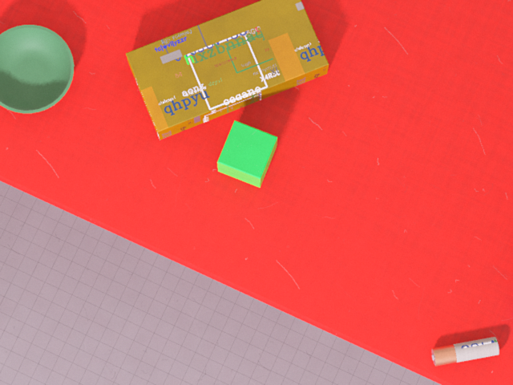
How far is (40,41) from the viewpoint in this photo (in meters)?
1.529

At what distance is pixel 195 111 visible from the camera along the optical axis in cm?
149.0

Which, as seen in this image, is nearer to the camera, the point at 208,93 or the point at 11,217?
the point at 208,93

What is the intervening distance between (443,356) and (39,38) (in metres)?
0.526

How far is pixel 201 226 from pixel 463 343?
290 millimetres

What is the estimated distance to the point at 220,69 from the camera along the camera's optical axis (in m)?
1.499

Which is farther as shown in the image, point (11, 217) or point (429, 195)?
point (11, 217)

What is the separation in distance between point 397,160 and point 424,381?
25.40 inches

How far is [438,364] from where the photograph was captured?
1.467 m

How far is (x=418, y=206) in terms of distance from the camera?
151.1 cm

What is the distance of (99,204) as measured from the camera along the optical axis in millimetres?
1509

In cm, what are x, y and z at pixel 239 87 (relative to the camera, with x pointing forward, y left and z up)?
(149.5, 1.8, 10.7)

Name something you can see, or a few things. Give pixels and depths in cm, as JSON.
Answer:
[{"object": "box", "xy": [227, 64], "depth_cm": 150.0}, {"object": "block", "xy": [247, 153], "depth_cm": 147.3}]

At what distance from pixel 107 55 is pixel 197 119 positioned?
0.123 m

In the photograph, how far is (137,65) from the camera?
4.918 ft

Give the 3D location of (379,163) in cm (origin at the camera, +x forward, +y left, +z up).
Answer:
(152.0, -12.7, 3.0)

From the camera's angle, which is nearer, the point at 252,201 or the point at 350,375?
the point at 252,201

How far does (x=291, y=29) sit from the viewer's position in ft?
4.946
